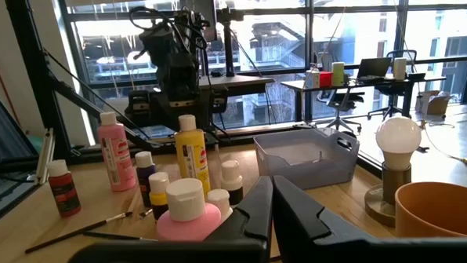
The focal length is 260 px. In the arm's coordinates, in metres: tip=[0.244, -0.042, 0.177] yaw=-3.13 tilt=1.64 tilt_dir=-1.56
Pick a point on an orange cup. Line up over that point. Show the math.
Orange cup: pixel (442, 209)
Where the gripper would land: below the picture
Gap right in the picture ≈ 0.170 m
Gap up in the picture ≈ 0.123 m
Picture right, in the arm's axes = (cos(yaw), sin(yaw)) = (cos(-3.13), sin(-3.13)) = (-1.000, -0.012)
Picture up, in the arm's axes = (-sin(yaw), cos(yaw)) = (0.012, -1.000)
Move = gap right × picture right + gap up × picture up = 0.170 × (-1.000, -0.012) + 0.123 × (0.012, -1.000) = (-0.169, -0.125) m
Target = tip + move = (0.244, -0.042) + (-0.169, -0.125) = (0.075, -0.167) m
Length of the move = √((-0.169)² + (-0.125)²) = 0.210 m
Lined up already (within 0.02 m)? 0.210 ≥ 0.02, so no
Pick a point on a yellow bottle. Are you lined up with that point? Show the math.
Yellow bottle: pixel (189, 137)
Where the gripper would land: below the picture
Gap right in the picture ≈ -0.114 m
Gap up in the picture ≈ 0.279 m
Picture right, in the arm's axes = (cos(yaw), sin(yaw)) = (cos(-3.13), sin(-3.13)) = (-1.000, -0.012)
Picture up, in the arm's axes = (-sin(yaw), cos(yaw)) = (0.012, -1.000)
Move = gap right × picture right + gap up × picture up = -0.114 × (-1.000, -0.012) + 0.279 × (0.012, -1.000) = (0.117, -0.278) m
Target = tip + move = (0.244, -0.042) + (0.117, -0.278) = (0.361, -0.320) m
Length of the move = √(0.117² + (-0.278)²) = 0.302 m
Lined up (within 0.02 m)? 0.302 ≥ 0.02, so no
